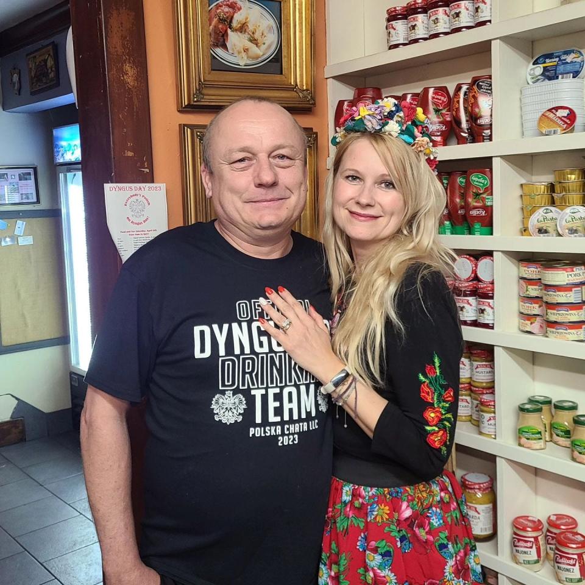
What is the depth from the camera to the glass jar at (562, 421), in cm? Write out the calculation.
Opposite edges: (567, 399), (561, 446)
True size across the view ≈ 13.1 cm
Apparent size = √((567 - 561)² + (446 - 399)²) = 47 px
Focal length ≈ 690 px
Distance = focal length × true size / apparent size = 690 × 13.1 / 47 = 192.3 cm
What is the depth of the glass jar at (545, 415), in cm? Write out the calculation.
Opposite edges: (530, 395), (551, 440)
True size across the view ≈ 13.9 cm
Apparent size = √((551 - 530)² + (440 - 395)²) = 50 px
Distance = focal length × true size / apparent size = 690 × 13.9 / 50 = 191.8 cm
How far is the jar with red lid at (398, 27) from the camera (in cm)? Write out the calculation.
Opposite edges: (395, 6), (398, 47)
True size across the view ≈ 12.5 cm
Apparent size = √((398 - 395)² + (47 - 6)²) = 41 px
Distance = focal length × true size / apparent size = 690 × 12.5 / 41 = 210.4 cm
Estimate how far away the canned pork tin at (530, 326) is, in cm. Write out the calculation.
Opposite edges: (518, 323), (545, 327)
True size across the view ≈ 7.5 cm
Apparent size = √((545 - 518)² + (327 - 323)²) = 27 px
Distance = focal length × true size / apparent size = 690 × 7.5 / 27 = 191.7 cm
